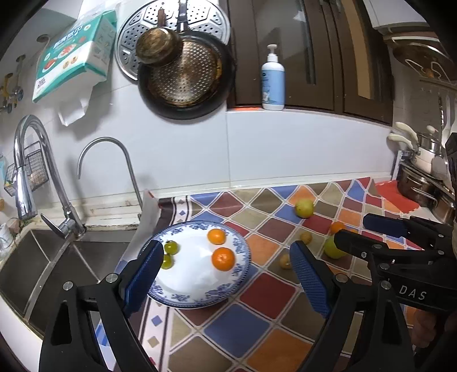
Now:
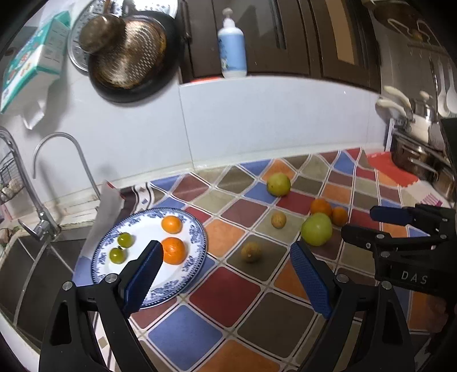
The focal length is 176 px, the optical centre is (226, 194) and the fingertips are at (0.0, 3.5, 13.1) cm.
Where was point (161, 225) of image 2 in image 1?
[207, 236]
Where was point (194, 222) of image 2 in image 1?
[236, 236]
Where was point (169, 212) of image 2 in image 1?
[211, 225]
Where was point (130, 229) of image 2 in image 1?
[173, 238]
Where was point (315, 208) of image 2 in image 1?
[334, 229]
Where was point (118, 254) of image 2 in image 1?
[167, 261]
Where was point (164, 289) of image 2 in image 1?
[218, 290]
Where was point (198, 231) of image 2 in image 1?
[241, 243]
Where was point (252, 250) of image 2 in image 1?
[289, 260]
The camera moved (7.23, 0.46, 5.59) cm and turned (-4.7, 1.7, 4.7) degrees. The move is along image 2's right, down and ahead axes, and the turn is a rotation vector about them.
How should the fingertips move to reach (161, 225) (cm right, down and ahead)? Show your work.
Same point in image 1: (207, 236)
Lens distortion: too large to triangulate
Depth by eye ≈ 28.9 cm
Right of the camera ≈ -11.3 cm
Down from the camera ≈ 5.3 cm
From the fingertips = (right, down, depth) - fingertips = (-11.3, 5.3, 28.9) - (0.0, 3.5, 13.1) = (-11.3, 1.8, 15.8) cm
Between the fingers? no
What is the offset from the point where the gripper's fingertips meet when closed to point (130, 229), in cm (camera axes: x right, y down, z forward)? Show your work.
Same point in image 1: (173, 238)
Lens distortion: too large to triangulate
Depth by eye ≈ 30.7 cm
Right of the camera ≈ -19.1 cm
Down from the camera ≈ 6.9 cm
From the fingertips = (right, down, depth) - fingertips = (-19.1, 6.9, 30.7) - (0.0, 3.5, 13.1) = (-19.1, 3.4, 17.6) cm
Between the fingers? no
